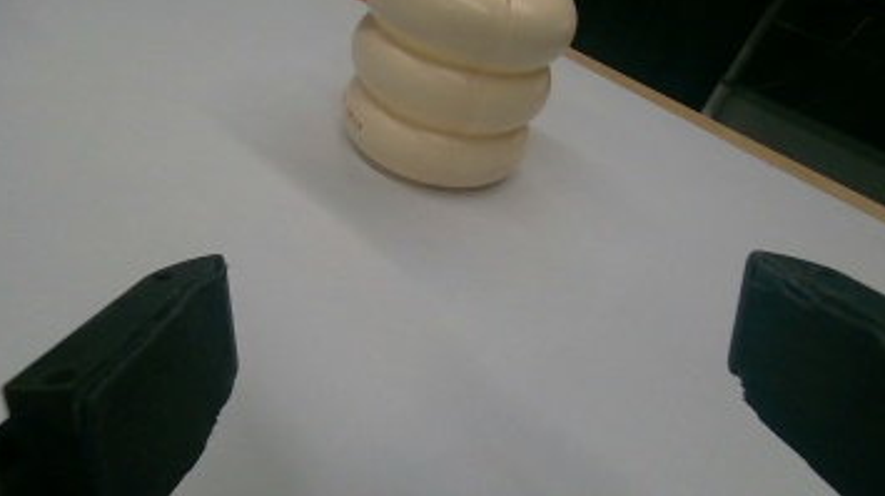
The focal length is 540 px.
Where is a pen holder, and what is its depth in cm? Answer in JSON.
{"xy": [459, 41], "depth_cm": 22.6}
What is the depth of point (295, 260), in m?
0.217
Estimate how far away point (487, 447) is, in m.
0.176
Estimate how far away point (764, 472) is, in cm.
19.7
